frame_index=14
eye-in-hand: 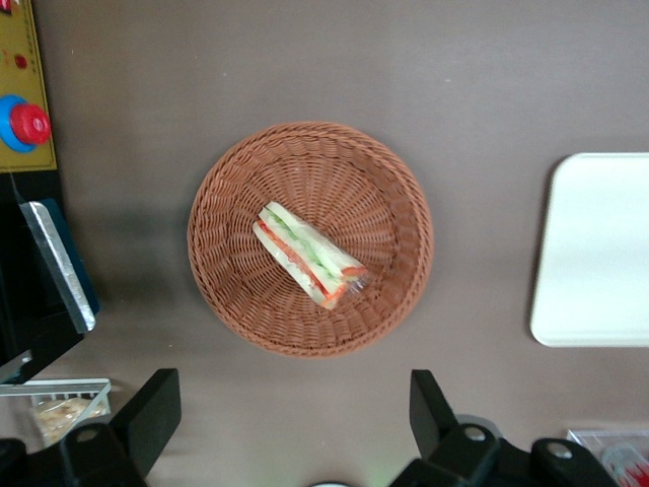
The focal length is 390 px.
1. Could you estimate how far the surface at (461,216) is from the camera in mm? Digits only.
513
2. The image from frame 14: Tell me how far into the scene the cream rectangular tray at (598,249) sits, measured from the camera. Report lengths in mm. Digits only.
520
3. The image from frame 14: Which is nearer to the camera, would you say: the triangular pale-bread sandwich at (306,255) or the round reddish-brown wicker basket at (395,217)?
triangular pale-bread sandwich
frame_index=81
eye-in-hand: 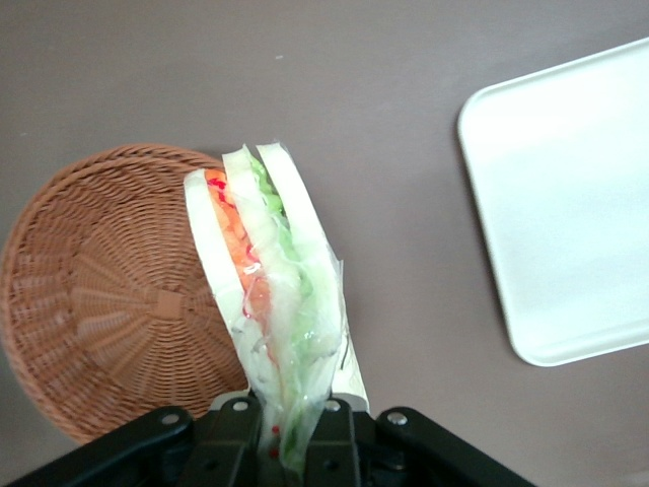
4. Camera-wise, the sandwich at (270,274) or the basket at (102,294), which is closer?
sandwich
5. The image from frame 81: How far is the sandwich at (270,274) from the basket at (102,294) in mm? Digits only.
315
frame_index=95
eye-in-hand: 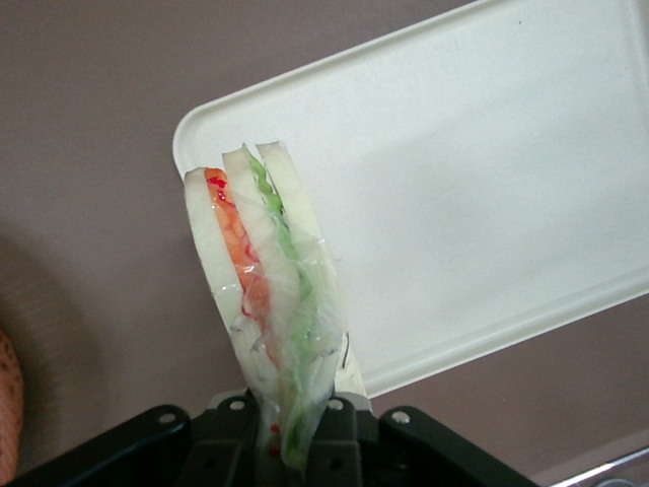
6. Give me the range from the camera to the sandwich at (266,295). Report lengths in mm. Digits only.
141
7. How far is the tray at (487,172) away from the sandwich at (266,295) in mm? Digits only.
244
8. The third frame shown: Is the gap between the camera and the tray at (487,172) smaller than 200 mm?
No
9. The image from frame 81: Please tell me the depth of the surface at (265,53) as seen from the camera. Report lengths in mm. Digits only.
364
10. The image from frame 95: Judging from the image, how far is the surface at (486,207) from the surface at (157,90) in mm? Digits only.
272
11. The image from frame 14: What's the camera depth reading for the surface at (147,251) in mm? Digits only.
531
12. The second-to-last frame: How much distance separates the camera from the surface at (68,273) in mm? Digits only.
384
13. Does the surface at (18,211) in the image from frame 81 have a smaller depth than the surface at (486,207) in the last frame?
No
